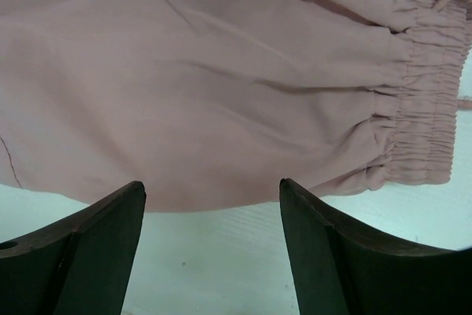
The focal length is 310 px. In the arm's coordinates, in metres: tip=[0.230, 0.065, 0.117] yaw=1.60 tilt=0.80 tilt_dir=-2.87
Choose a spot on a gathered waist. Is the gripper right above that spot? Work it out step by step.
Gathered waist: at (421, 112)
Where the gripper would land: (242, 160)
Error right in the picture ≈ 0.116 m
Error up in the picture ≈ 0.034 m
Picture right, in the arm's axes = (cos(yaw), sin(yaw)) = (cos(1.60), sin(1.60)) = (-0.029, 1.000)
Picture up, in the arm's axes = (-sin(yaw), cos(yaw)) = (-1.000, -0.029)
Move = error right · picture right + error up · picture up = 0.116 · (-0.029, 1.000) + 0.034 · (-1.000, -0.029) = (-0.037, 0.115) m
New position = tip + move = (0.230, 0.065) + (-0.037, 0.115) = (0.193, 0.180) m
Distance to move = √((-0.037)² + 0.115²) = 0.121 m
Lined up (within 0.02 m)? 0.121 ≥ 0.02, so no
